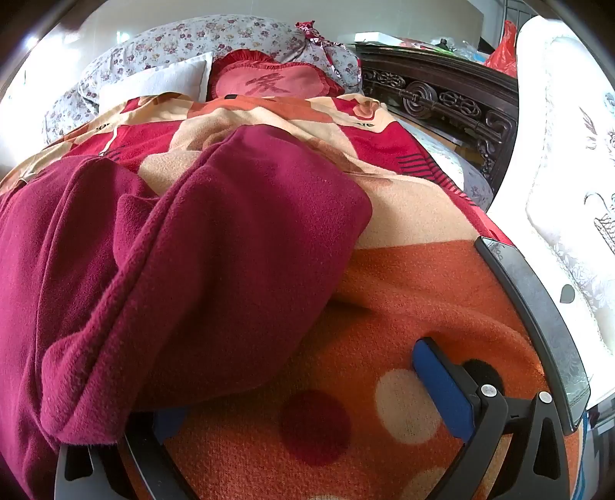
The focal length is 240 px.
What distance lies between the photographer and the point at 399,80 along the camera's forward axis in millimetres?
694

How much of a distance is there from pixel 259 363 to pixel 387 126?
0.402m

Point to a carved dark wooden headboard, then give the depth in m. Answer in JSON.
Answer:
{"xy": [442, 100], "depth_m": 0.568}

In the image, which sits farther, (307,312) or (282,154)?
(282,154)

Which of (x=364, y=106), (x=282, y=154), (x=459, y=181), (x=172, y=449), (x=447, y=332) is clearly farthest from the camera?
(x=364, y=106)

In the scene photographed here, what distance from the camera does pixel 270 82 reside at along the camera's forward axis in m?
0.518

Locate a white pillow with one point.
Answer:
(162, 83)

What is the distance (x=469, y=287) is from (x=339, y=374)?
0.324 ft

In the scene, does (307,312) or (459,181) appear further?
(459,181)

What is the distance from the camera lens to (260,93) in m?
0.511

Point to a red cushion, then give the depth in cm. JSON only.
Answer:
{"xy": [269, 83], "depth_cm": 51.8}

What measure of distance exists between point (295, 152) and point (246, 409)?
0.169 meters

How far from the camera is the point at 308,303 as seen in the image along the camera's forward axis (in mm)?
92

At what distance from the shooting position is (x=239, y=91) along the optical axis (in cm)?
51.7

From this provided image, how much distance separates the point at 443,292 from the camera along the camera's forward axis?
0.121 metres

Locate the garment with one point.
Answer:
(173, 269)

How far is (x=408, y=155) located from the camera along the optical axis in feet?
0.975

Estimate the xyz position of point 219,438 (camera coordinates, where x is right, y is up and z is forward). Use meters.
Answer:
(-0.035, -0.064, 0.071)

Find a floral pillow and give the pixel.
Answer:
(192, 42)

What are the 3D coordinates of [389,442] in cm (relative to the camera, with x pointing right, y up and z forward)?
(3.2, -6.8, 7.4)

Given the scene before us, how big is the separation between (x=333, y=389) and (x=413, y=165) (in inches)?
12.39

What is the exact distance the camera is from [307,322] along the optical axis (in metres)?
0.090
